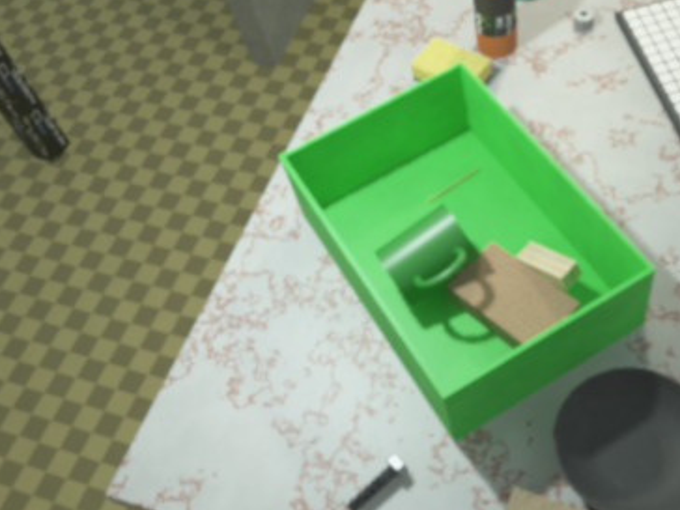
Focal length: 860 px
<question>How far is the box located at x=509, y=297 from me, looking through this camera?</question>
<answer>around 97.7 cm</answer>
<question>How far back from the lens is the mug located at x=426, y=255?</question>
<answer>around 97.4 cm</answer>
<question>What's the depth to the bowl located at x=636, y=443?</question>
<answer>around 88.8 cm</answer>
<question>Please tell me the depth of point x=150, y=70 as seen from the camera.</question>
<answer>around 275.2 cm</answer>
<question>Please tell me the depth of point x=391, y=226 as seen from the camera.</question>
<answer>around 111.0 cm</answer>
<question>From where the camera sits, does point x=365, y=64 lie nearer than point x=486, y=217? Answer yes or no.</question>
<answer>no</answer>
